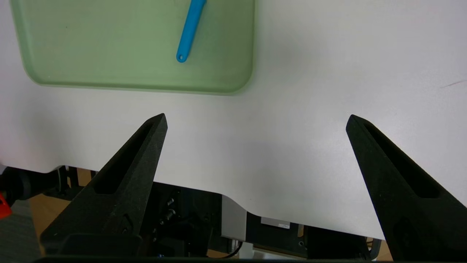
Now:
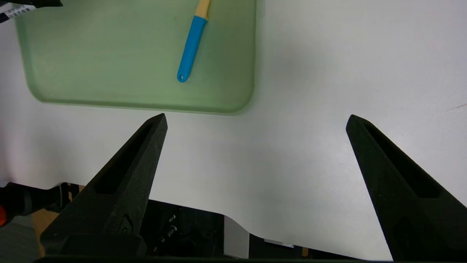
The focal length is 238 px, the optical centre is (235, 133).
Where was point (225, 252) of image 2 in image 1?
[223, 233]
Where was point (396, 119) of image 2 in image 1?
[390, 98]
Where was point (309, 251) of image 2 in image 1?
[304, 230]
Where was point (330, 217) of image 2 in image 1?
[325, 195]
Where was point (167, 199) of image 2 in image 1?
[167, 182]
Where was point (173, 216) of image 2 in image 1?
[172, 200]
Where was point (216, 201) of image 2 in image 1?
[214, 181]
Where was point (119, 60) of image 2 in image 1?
[117, 40]
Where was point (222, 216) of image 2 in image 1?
[220, 195]
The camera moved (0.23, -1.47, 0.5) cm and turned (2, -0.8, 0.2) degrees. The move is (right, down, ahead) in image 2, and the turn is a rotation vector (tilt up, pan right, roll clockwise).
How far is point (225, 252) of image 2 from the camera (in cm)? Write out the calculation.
In image 1: (223, 233)
Lens distortion: small
Corrected for the turn = (223, 233) rotated by (-2, 0.8, -0.2) degrees = (227, 243)
Disparity in y = 243 − 252 = -9 px, too small to triangulate
Depth ≈ 46.9 cm
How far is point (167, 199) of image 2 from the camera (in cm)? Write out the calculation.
In image 1: (167, 182)
Lens distortion: small
Corrected for the turn = (167, 182) rotated by (-2, 0.8, -0.2) degrees = (170, 191)
Disparity in y = 191 − 199 = -8 px, too small to triangulate
Depth ≈ 35.5 cm
